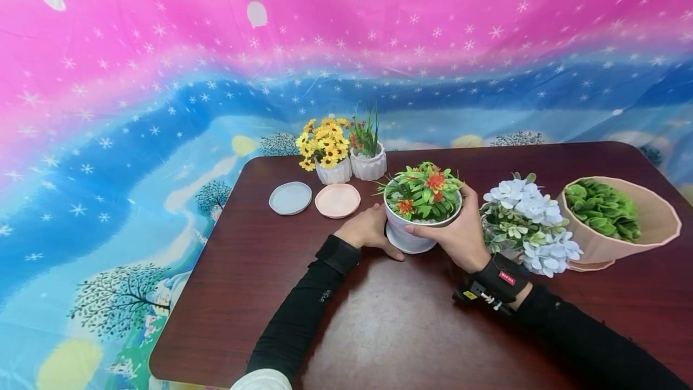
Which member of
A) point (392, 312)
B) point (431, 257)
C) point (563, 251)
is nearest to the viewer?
point (563, 251)

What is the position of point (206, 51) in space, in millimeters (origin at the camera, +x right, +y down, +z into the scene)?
(-266, -312, 496)

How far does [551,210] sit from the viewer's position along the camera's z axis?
34.5cm

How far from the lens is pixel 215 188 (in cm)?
65.0

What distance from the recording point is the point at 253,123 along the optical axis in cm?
66.1

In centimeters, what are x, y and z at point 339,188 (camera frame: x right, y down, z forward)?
(-0.7, -1.9, 62.2)

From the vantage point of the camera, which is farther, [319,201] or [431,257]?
[319,201]

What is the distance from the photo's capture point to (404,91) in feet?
1.818

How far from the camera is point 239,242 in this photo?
58.2 centimetres

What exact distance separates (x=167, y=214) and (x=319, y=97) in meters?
0.421

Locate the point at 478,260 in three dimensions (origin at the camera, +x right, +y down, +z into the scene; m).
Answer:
(0.191, 0.102, 0.359)

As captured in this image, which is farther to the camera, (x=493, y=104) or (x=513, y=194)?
(x=493, y=104)

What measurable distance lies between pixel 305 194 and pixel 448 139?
1.337 feet

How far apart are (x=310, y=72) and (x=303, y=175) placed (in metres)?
0.310

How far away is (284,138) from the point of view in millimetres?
707

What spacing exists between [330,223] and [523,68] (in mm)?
517

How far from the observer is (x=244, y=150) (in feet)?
2.369

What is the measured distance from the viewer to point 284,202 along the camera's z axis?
62.1 cm

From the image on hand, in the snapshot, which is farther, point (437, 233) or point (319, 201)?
point (319, 201)

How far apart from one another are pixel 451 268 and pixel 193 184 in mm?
585

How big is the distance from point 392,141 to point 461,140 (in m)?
0.177

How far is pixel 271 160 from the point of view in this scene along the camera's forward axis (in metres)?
0.782

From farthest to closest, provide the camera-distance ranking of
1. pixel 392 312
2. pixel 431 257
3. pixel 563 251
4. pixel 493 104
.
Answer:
pixel 493 104 → pixel 431 257 → pixel 392 312 → pixel 563 251
